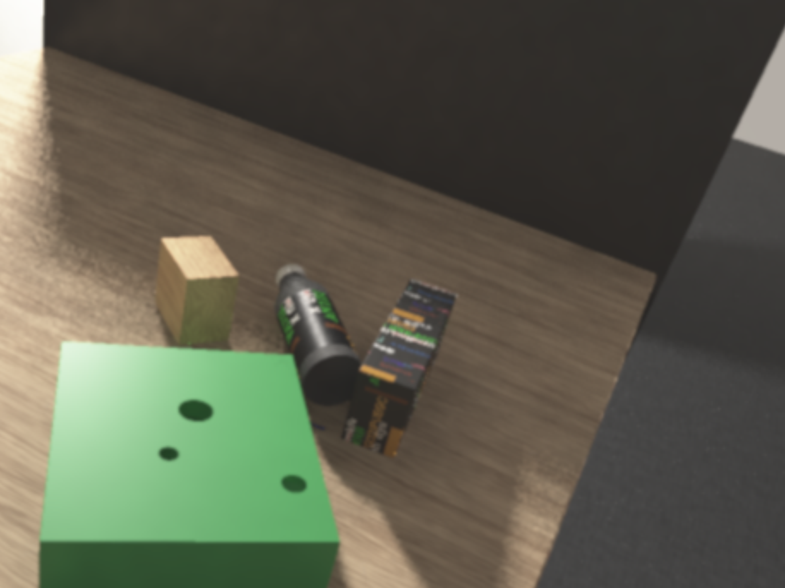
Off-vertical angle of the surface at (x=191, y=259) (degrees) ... 90
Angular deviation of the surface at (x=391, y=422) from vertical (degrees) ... 0
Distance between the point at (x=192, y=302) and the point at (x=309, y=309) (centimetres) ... 10.3
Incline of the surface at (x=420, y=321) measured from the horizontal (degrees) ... 0
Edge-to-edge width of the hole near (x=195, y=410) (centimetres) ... 2.6
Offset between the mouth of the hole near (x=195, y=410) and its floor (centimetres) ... 1.7
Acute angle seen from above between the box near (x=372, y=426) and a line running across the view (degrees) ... 76
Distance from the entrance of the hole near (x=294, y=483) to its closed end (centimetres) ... 0.7
